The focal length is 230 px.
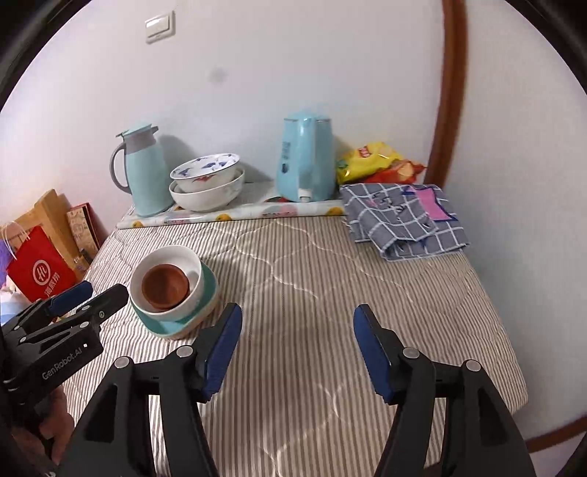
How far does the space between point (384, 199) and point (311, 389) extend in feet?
1.274

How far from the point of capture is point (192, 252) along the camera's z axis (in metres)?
0.310

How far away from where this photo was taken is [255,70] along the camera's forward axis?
1.407 feet

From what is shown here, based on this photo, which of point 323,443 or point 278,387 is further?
point 278,387

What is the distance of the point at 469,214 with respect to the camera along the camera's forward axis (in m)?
0.508

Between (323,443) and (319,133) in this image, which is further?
(319,133)

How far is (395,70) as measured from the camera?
430 millimetres

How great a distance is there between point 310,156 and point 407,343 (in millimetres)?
361

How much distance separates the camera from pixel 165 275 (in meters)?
0.293

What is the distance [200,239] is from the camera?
448 millimetres

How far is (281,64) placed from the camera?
0.423 metres

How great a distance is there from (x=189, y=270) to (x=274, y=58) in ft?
1.739

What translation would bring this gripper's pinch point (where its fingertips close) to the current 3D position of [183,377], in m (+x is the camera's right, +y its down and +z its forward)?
(-0.040, 0.006, -0.069)

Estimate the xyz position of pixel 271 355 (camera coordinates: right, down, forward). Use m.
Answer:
(-0.036, 0.141, 0.278)

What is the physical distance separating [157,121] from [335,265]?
0.616m

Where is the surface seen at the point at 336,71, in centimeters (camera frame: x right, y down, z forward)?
(9.9, -46.1, 44.2)

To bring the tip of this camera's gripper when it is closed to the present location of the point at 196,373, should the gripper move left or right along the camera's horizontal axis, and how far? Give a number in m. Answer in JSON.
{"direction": "left", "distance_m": 0.037}

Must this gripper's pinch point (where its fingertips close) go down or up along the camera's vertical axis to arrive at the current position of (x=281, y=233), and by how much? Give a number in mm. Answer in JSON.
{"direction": "up", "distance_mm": 71}

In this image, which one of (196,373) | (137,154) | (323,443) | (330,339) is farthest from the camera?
(137,154)

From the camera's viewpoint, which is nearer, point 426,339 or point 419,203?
point 426,339

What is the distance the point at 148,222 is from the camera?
0.474 meters

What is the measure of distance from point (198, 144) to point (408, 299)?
2.083ft

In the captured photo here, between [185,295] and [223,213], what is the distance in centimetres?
24.3

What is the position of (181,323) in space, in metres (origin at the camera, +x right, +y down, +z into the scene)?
(-0.161, 0.100, 0.269)

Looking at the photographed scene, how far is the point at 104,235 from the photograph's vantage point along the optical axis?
27.32 inches

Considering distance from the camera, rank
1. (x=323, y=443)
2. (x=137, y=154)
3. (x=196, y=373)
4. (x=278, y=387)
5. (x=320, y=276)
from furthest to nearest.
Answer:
(x=137, y=154), (x=320, y=276), (x=278, y=387), (x=323, y=443), (x=196, y=373)

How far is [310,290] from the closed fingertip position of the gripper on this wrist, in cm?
23.0
